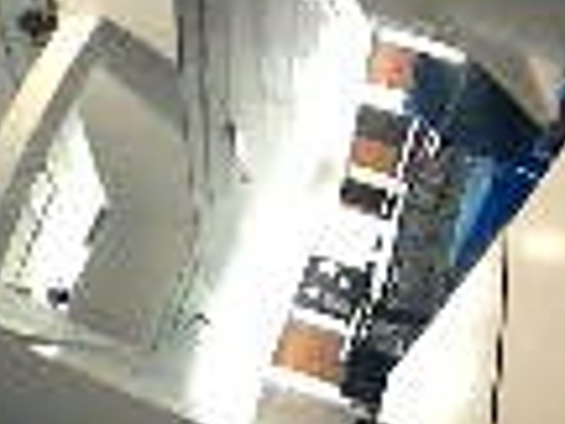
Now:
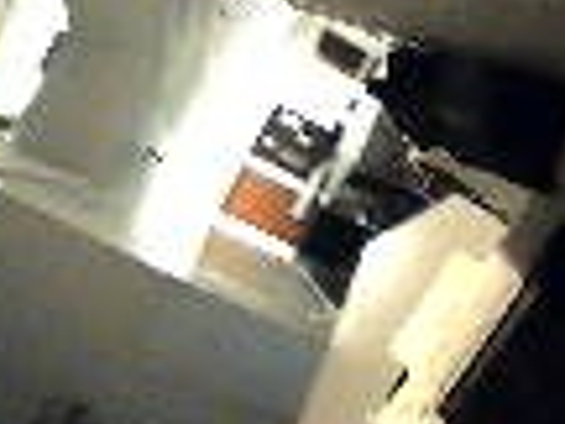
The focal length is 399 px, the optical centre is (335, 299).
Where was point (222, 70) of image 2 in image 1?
[255, 232]
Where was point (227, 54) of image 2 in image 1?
[259, 214]
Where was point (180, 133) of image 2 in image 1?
[223, 294]
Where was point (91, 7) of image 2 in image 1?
[127, 184]
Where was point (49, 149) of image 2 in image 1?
[101, 319]
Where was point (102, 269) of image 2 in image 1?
out of view
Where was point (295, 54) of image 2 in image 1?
[322, 205]
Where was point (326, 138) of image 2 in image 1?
[361, 278]
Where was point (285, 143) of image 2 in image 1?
[324, 290]
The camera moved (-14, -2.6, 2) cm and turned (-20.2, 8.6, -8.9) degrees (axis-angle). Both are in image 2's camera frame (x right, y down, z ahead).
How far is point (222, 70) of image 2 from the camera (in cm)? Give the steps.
Match in image 1: (255, 232)
Lens distortion: too large to triangulate
Depth by eye ≈ 474.8 cm
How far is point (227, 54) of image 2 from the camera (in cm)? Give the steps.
Match in image 1: (259, 214)
Lens distortion: too large to triangulate
Depth by eye ≈ 470.1 cm
